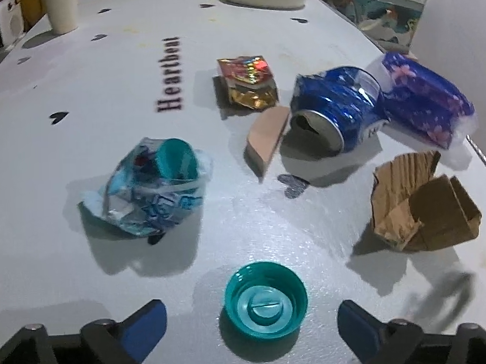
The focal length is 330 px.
> The tan wedge: how wide?
1.2 inches
> How far does the crushed blue can lie from the point of view of this shot?
9.8 inches
> what depth is the foil snack wrapper at (248,84) at
12.4 inches
> How much distance separates the camera from the cream cup?
16.7 inches
> nearer the camera? the blue tissue pack or the crumpled light-blue wrapper at (152,190)
The crumpled light-blue wrapper
